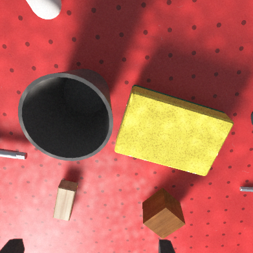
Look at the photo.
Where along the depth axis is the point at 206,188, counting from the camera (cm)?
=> roughly 31.0 centimeters
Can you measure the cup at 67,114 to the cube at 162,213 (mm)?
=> roughly 163 millimeters
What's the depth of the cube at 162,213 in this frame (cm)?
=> roughly 28.1 centimeters
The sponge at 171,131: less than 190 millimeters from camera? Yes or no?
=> no
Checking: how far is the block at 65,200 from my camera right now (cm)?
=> roughly 30.4 centimeters
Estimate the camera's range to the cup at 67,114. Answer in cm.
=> roughly 25.4 centimeters
